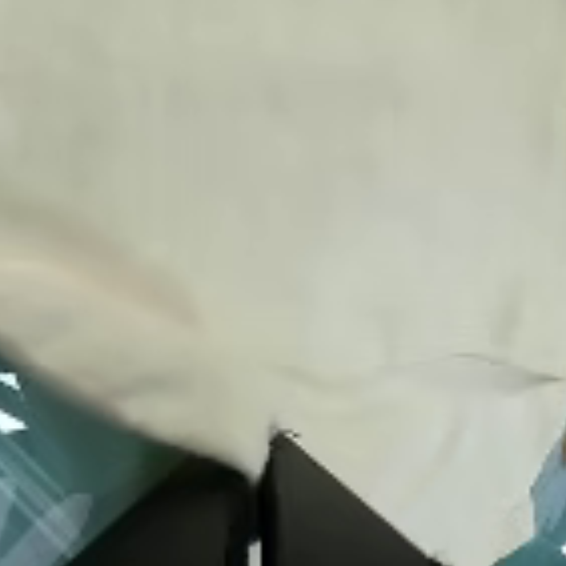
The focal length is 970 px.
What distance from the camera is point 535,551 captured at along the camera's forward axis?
0.430m

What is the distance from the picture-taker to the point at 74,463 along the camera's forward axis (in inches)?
7.11

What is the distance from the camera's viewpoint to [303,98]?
0.602ft

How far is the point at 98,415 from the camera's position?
179 mm

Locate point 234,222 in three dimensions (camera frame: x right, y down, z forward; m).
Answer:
(-0.009, -0.011, 0.185)

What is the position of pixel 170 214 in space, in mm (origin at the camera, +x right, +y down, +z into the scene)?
(-20, -12, 172)

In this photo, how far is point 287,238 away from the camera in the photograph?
0.197 m

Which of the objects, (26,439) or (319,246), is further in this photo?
(319,246)

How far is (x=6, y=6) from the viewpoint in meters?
0.133

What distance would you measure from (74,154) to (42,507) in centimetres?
7.0

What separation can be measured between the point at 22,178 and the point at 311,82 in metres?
0.062

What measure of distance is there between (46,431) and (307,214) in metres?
0.068

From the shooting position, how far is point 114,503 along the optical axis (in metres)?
0.194

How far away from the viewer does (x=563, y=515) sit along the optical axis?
43.7 cm

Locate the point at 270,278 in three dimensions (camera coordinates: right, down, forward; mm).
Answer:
(-2, -1, 198)

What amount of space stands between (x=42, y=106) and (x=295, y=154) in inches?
2.34

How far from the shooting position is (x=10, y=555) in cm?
17.8
